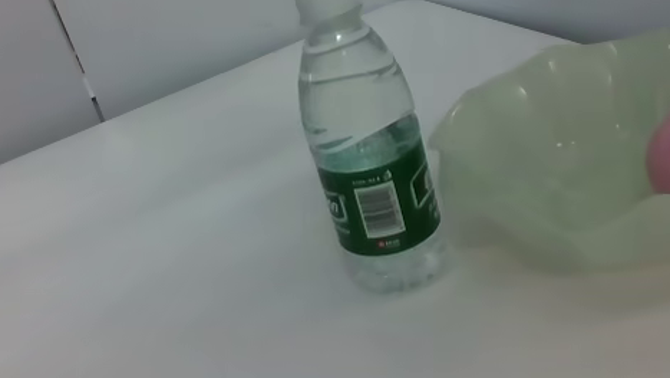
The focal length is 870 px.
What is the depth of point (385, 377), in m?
0.428
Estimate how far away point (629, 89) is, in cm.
55.3
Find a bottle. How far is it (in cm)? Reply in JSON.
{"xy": [370, 157], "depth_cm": 44.2}
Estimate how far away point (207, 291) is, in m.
0.541
